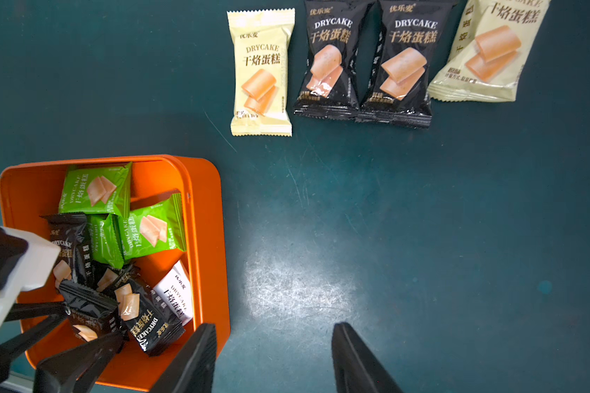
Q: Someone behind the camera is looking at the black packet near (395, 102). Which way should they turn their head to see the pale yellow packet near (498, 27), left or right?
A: right
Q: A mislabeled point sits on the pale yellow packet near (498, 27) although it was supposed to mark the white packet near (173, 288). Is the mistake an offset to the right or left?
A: right
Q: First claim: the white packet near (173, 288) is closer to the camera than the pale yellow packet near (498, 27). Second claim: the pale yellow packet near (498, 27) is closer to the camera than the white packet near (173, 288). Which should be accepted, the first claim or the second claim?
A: the second claim
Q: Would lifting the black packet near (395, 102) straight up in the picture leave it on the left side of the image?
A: no
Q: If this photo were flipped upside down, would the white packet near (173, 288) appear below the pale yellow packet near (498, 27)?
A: no
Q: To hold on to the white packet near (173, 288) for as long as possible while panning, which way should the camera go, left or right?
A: left
